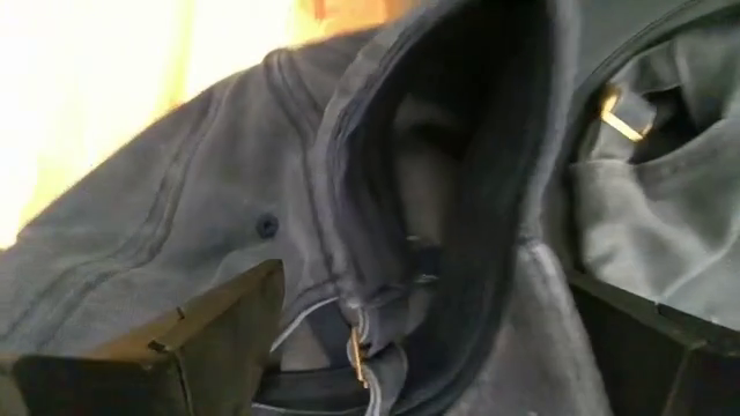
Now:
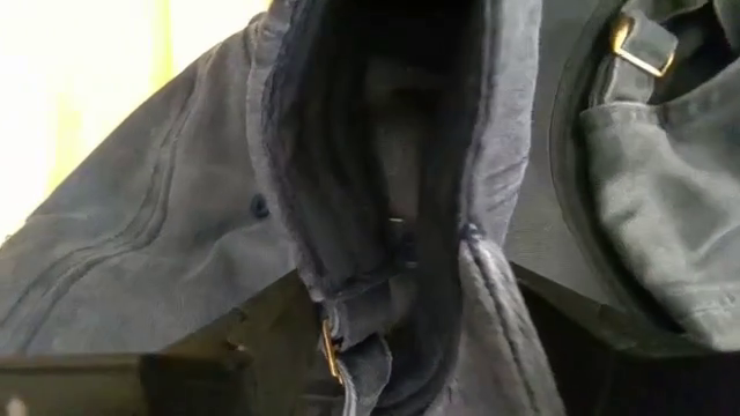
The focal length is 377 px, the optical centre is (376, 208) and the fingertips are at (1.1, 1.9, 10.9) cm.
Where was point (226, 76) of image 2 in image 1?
[243, 101]
